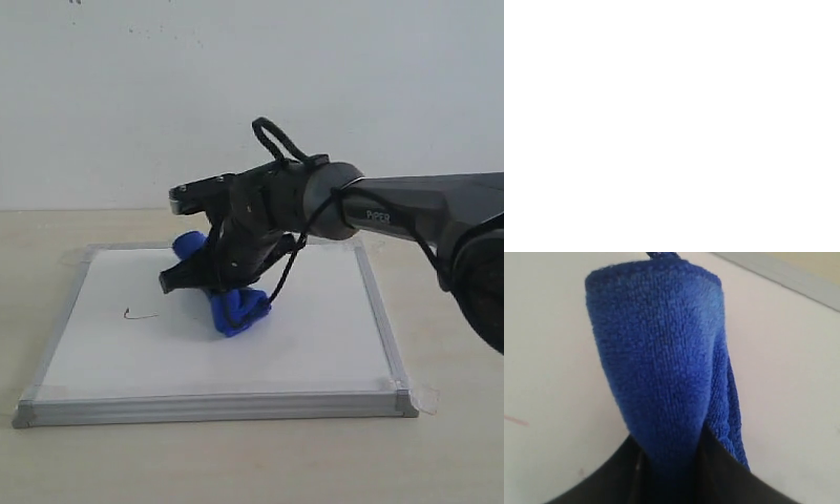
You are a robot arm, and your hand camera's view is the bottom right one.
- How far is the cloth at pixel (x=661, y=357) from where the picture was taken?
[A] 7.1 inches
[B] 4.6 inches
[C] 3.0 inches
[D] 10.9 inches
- [C]
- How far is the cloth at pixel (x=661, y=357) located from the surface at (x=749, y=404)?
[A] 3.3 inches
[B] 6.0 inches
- [A]
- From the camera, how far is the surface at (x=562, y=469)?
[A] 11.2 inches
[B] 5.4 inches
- [B]
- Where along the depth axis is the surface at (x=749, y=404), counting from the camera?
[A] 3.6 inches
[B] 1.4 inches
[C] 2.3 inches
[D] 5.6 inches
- [D]
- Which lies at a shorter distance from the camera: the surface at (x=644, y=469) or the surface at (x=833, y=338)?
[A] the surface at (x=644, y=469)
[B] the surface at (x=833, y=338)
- [A]
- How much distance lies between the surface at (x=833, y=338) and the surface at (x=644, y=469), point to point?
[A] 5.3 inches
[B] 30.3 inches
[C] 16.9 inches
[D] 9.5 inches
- [A]
